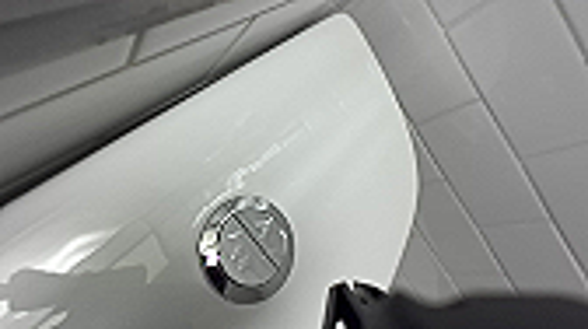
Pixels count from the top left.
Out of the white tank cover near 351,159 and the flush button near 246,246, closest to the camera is the flush button.
